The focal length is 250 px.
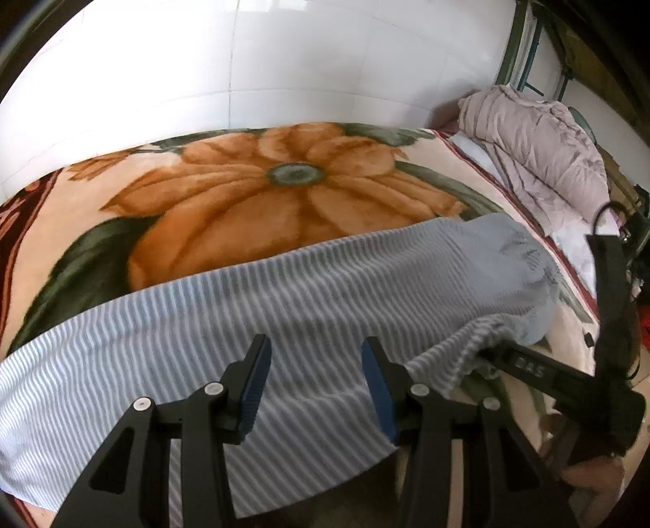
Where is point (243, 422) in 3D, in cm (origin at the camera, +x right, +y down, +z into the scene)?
(-2.3, 4.8, 6.9)

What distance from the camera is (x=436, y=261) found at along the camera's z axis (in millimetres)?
216

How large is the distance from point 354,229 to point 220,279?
13.7cm

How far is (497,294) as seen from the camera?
212 mm

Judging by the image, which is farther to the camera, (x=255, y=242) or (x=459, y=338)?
(x=255, y=242)

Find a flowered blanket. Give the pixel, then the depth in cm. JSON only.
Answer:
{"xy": [264, 195], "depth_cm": 26.3}

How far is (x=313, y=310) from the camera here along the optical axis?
0.16 m

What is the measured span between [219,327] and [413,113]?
866 millimetres

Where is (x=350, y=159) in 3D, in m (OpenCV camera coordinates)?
(0.055, -0.183, 0.356)

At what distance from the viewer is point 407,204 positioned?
0.29 m

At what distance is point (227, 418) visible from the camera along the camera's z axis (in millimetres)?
67

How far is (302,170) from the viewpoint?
0.31m

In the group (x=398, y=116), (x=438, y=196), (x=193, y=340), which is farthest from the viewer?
(x=398, y=116)

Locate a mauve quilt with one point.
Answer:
[540, 154]

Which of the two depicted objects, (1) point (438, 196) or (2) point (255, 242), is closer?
(2) point (255, 242)

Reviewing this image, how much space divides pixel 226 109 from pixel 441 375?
60.1 cm

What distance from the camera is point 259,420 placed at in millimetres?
119

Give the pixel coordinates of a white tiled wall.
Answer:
[284,61]

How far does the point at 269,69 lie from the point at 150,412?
610mm

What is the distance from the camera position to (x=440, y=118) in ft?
2.33
